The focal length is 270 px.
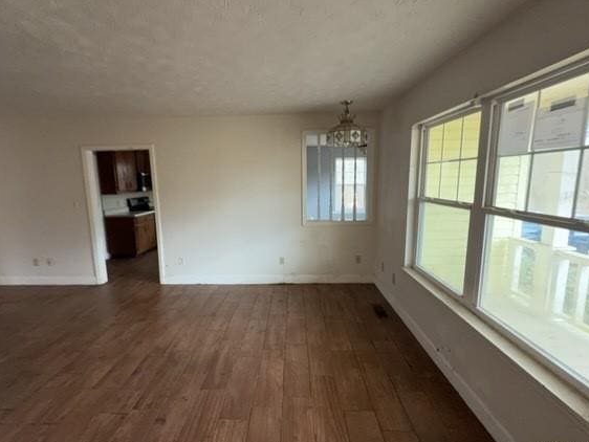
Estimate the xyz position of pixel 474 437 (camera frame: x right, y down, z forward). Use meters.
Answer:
(1.07, 1.30, 1.70)

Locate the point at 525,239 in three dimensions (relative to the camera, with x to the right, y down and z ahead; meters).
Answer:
(1.36, 0.11, 1.66)

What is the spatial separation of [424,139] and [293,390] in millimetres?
2593

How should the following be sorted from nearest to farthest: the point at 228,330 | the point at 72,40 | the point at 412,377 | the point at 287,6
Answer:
the point at 287,6, the point at 72,40, the point at 412,377, the point at 228,330

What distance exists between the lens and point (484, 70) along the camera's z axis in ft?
5.75

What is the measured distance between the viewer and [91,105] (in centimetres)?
305

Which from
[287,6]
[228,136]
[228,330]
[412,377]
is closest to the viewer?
[287,6]

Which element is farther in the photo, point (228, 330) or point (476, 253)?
point (228, 330)

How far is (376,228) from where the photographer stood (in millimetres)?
4038

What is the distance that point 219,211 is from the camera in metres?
3.98

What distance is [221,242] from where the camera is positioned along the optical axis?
4.06 m

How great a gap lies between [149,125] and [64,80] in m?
1.48

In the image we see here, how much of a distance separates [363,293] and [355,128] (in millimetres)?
2194

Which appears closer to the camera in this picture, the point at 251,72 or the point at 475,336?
the point at 475,336

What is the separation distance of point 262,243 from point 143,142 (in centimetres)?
226

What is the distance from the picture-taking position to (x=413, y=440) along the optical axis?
1.69 meters

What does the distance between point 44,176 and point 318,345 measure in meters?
4.47

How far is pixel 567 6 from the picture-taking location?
4.02 feet

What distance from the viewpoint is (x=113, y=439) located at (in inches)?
64.8

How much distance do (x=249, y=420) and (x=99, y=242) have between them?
3683 mm

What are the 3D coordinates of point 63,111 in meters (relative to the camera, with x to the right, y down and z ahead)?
(-2.99, -1.42, 3.31)

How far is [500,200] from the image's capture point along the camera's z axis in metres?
1.81

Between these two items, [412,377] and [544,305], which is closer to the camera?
[544,305]
